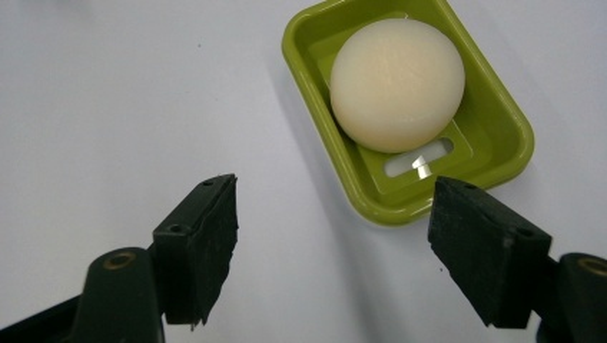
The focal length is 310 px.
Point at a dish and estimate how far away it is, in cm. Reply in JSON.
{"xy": [501, 135], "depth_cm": 15.6}
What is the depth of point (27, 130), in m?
0.21
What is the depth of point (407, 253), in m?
0.17
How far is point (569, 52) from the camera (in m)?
0.19
